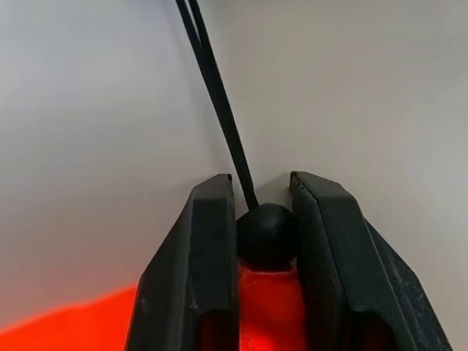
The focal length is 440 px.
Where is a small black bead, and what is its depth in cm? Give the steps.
Pixel: (264, 236)
Endpoints: (266, 204), (266, 270)
Size in pixels = 270 - 204 = 66 px
Real size ≈ 1.4 cm
Distance = focal length · real size / size in pixels = 440 · 1.4 / 66 = 9.3 cm
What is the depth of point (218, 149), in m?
0.109
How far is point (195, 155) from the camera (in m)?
0.109
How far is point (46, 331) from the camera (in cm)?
10.1
